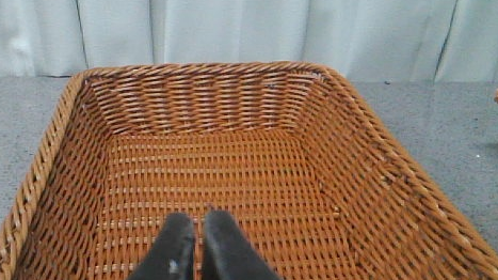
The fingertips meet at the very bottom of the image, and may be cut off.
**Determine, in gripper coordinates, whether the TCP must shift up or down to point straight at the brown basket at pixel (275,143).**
down

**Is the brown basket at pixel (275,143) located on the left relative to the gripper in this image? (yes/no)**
no

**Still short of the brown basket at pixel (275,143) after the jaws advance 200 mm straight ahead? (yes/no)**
yes

